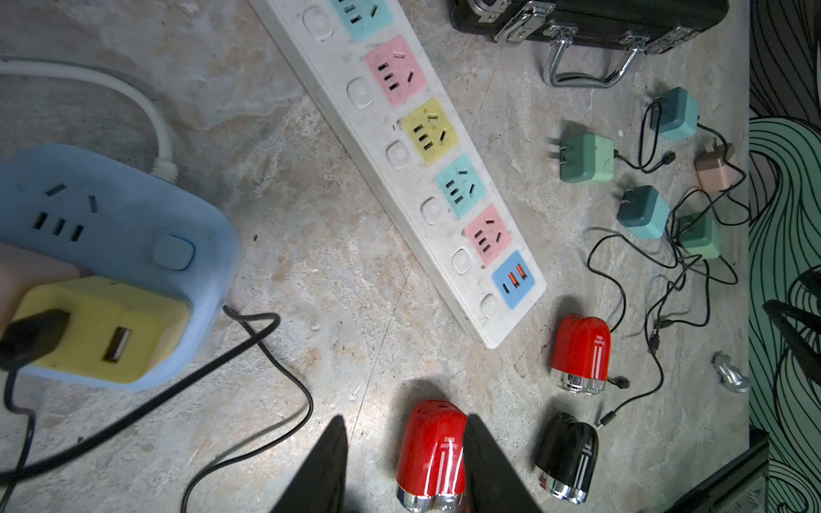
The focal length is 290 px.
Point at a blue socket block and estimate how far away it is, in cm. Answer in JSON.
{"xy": [645, 209], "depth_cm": 30.7}
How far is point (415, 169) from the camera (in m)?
0.20
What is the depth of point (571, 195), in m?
0.30
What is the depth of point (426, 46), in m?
0.23
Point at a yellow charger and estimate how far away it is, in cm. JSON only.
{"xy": [126, 323], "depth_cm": 10.7}
